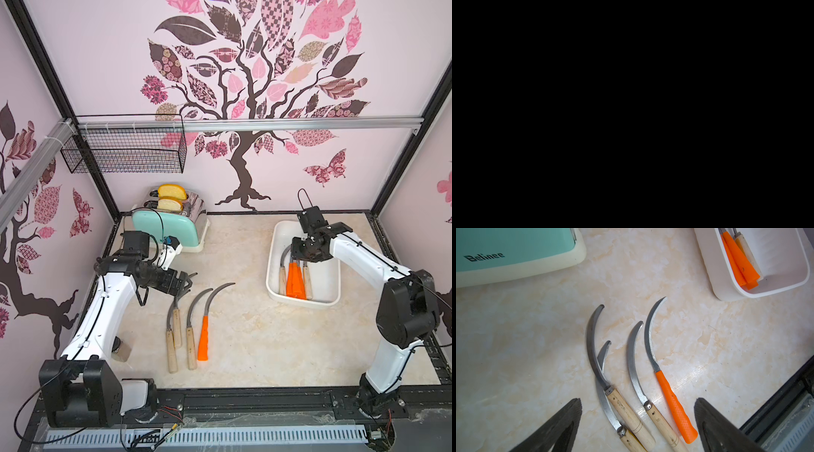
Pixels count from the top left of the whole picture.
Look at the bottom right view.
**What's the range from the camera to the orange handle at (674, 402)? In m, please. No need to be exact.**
About 0.26 metres.

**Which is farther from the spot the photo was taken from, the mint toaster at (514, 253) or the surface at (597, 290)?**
The more distant is the surface at (597, 290).

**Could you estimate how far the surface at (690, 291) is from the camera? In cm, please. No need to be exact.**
About 31 centimetres.

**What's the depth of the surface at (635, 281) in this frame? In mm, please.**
289 millimetres.

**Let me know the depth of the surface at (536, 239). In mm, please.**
About 186 millimetres from the camera.

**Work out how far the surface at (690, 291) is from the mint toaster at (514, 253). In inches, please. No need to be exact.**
Somewhere around 14 inches.

